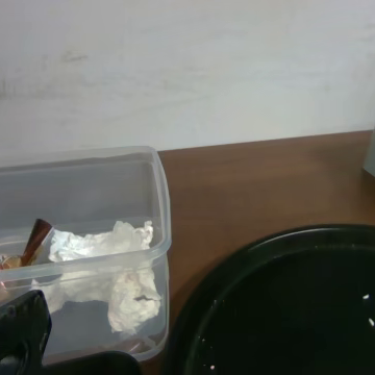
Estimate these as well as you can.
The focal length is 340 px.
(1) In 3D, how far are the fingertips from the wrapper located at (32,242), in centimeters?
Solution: 29.7 cm.
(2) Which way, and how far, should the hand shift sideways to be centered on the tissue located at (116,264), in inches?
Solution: 2.5 in left.
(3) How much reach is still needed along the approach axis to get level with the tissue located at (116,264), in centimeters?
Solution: 10.3 cm.
